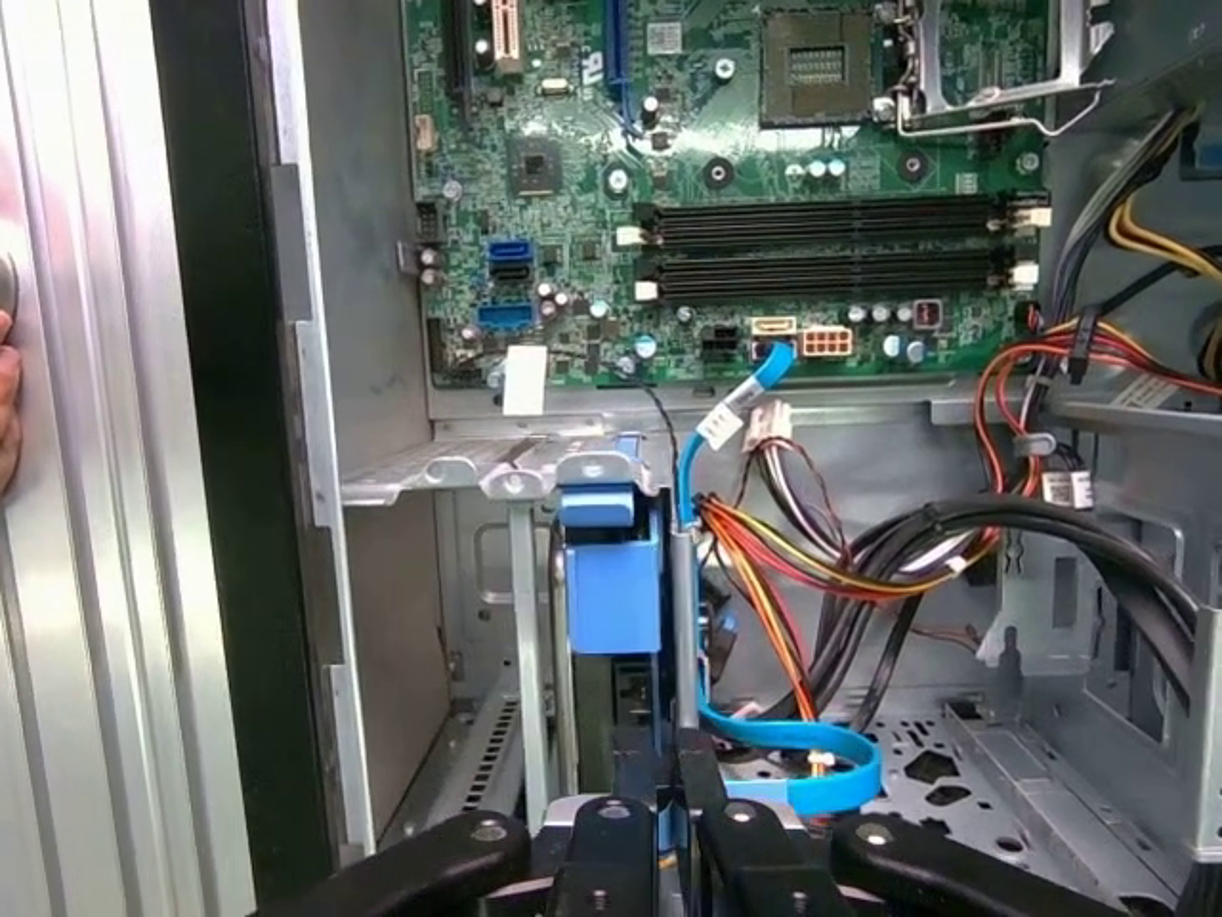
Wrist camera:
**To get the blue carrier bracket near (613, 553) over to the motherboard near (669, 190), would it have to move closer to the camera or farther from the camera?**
farther

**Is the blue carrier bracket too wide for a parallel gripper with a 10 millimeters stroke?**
yes

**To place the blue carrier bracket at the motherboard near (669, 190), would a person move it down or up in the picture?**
up

